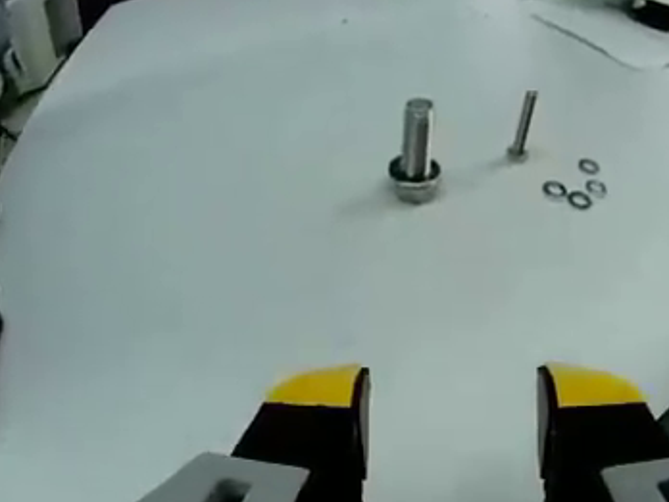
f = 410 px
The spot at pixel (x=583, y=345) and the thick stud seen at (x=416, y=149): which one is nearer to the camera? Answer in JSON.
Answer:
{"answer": "spot at pixel (x=583, y=345)"}
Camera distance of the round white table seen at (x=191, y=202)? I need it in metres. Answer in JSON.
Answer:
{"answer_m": 0.290}
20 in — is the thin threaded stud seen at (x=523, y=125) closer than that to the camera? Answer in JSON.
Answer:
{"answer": true}
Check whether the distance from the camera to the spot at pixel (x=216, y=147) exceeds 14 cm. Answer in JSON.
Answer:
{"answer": true}
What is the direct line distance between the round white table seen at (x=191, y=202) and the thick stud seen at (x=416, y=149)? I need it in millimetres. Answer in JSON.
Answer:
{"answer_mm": 168}
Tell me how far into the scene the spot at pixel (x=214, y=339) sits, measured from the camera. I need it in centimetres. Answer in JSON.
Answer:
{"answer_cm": 21.7}
